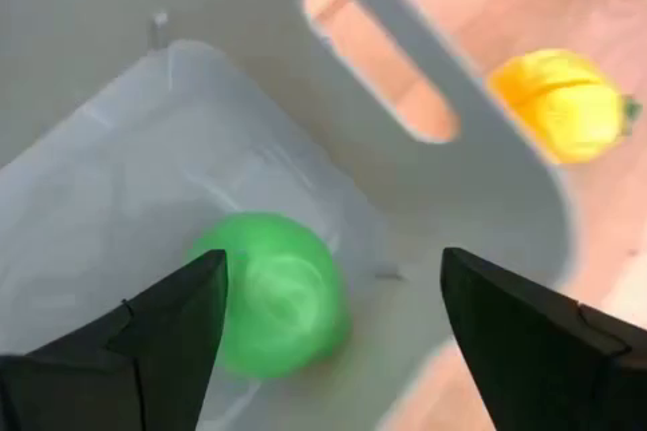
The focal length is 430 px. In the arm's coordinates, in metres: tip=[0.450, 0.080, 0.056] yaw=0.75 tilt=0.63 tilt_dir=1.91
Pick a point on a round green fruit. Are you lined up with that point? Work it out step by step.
Round green fruit: at (268, 293)
Going straight down, the gripper lands at: (307, 268)
Offset right in the picture ~ -0.012 m
Offset up in the picture ~ -0.008 m
Picture right, in the arm's axes = (cos(yaw), sin(yaw)) = (cos(0.75), sin(0.75)) = (0.732, 0.682)
Picture up, in the arm's axes = (-sin(yaw), cos(yaw)) = (-0.682, 0.732)
Move = offset right * picture right + offset up * picture up = -0.012 * (0.732, 0.682) + (-0.008) * (-0.682, 0.732) = (-0.003, -0.014) m
Target = tip + move = (0.450, 0.080) + (-0.003, -0.014) = (0.447, 0.066) m
Distance to move = sqrt((-0.003)**2 + (-0.014)**2) = 0.014 m
Lined up (within 0.02 m)? 0.014 < 0.02, so yes
